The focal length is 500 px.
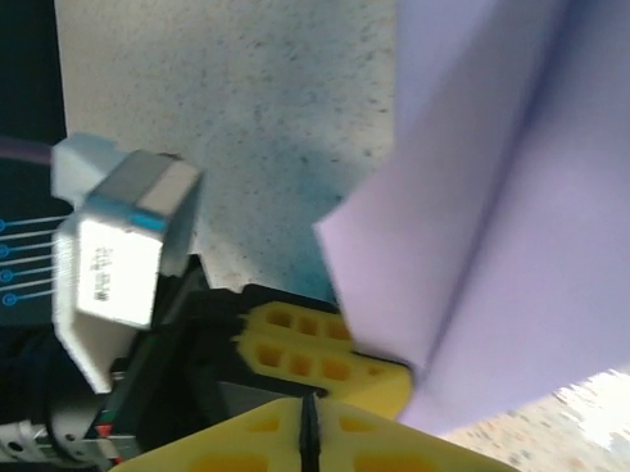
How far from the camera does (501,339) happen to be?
159 mm

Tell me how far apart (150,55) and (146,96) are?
31mm

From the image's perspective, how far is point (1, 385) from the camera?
18.6 centimetres

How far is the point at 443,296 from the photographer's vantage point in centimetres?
16.6

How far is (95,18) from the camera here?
45.0 centimetres

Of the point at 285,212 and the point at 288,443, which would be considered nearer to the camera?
the point at 288,443

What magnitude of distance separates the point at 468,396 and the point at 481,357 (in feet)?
0.056

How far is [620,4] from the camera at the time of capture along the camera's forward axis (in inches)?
4.68

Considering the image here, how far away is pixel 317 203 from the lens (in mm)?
225

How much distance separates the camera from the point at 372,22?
18.2cm

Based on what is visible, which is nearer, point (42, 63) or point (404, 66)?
point (404, 66)

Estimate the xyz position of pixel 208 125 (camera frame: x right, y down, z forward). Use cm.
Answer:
(-6.4, -6.6, 29.9)

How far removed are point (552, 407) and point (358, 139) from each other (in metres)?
0.114

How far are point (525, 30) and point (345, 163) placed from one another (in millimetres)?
86

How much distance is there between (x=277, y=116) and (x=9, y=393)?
0.162m

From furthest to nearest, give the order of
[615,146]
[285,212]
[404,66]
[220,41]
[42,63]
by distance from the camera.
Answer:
1. [42,63]
2. [220,41]
3. [285,212]
4. [404,66]
5. [615,146]

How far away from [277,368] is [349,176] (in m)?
0.082

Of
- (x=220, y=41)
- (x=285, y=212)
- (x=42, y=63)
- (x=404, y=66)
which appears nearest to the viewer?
(x=404, y=66)

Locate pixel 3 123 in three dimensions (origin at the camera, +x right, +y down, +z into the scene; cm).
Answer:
(-38.7, -13.9, 60.8)

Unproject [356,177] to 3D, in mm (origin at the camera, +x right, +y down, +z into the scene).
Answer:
(16, -23, 202)

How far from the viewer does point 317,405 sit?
0.275 feet

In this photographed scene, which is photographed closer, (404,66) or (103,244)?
(103,244)

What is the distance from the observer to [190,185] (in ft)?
0.492
